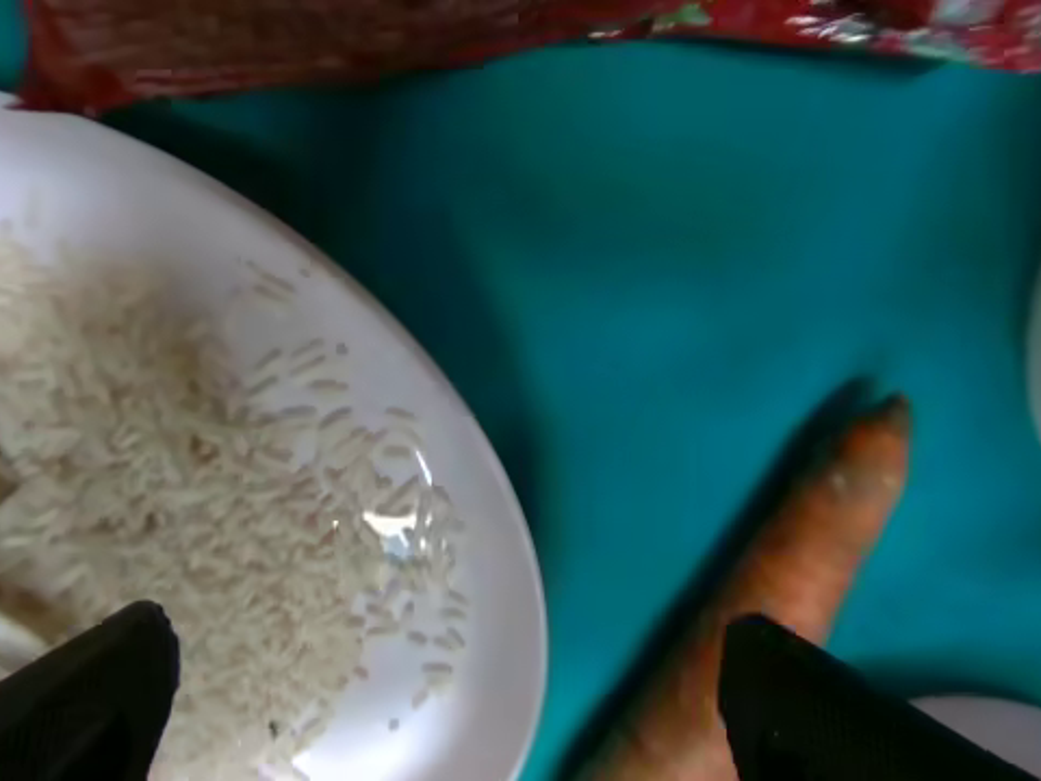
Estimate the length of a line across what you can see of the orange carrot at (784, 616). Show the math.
Physical size ≈ 1.8 cm
Endpoints: (729, 576), (820, 642)
Size in pixels = √((820 − 729)² + (642 − 576)²) = 112 px
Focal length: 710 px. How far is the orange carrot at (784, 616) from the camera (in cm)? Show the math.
Distance from the camera = focal length × physical size ÷ size in pixels = 710 × 1.8 ÷ 112 = 11.4 cm
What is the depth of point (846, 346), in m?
0.12
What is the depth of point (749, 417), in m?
0.13
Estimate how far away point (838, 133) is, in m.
0.11
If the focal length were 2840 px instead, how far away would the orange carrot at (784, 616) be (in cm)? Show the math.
Distance from the camera = focal length × physical size ÷ size in pixels = 2840 × 1.8 ÷ 112 = 45.6 cm
